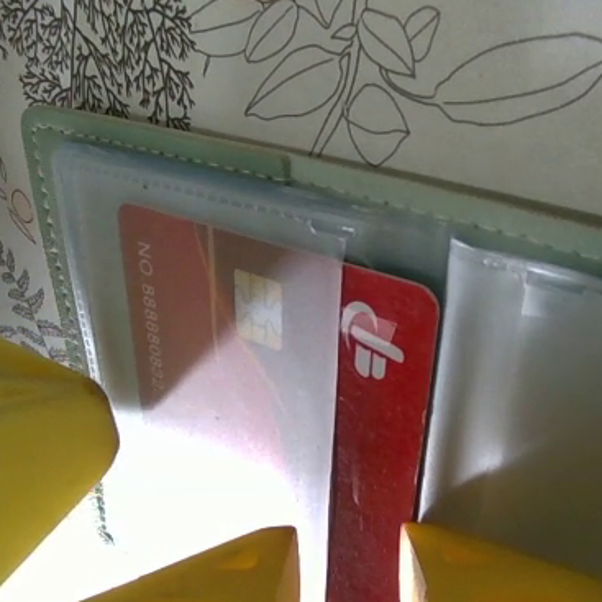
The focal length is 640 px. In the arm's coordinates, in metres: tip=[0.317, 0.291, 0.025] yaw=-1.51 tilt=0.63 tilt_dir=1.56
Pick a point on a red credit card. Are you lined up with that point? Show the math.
Red credit card: pixel (379, 460)
Where the gripper would land if lowered vertically: (377, 526)
Error right in the image ≈ 0.001 m
Error up in the image ≈ 0.012 m
Image right, in the arm's axes = (cos(yaw), sin(yaw)) = (cos(-1.51), sin(-1.51)) = (0.061, -0.998)
Image up, in the arm's axes = (-sin(yaw), cos(yaw)) = (0.998, 0.061)
Move = error right · image right + error up · image up = 0.001 · (0.061, -0.998) + 0.012 · (0.998, 0.061) = (0.012, 0.000) m
Goal = tip + move = (0.317, 0.291) + (0.012, 0.000) = (0.329, 0.291) m
Length of the move = √(0.012² + 0.000²) = 0.012 m
Lined up (within 0.02 m)? 0.012 < 0.02, so yes
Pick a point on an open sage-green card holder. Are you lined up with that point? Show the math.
Open sage-green card holder: pixel (551, 222)
Where the gripper would land if lowered vertically: (377, 526)
Error right in the image ≈ 0.021 m
Error up in the image ≈ 0.050 m
Image right, in the arm's axes = (cos(yaw), sin(yaw)) = (cos(-1.51), sin(-1.51)) = (0.061, -0.998)
Image up, in the arm's axes = (-sin(yaw), cos(yaw)) = (0.998, 0.061)
Move = error right · image right + error up · image up = 0.021 · (0.061, -0.998) + 0.050 · (0.998, 0.061) = (0.051, -0.018) m
Goal = tip + move = (0.317, 0.291) + (0.051, -0.018) = (0.368, 0.273) m
Length of the move = √(0.051² + (-0.018)²) = 0.054 m
Lined up (within 0.02 m)? 0.054 ≥ 0.02, so no
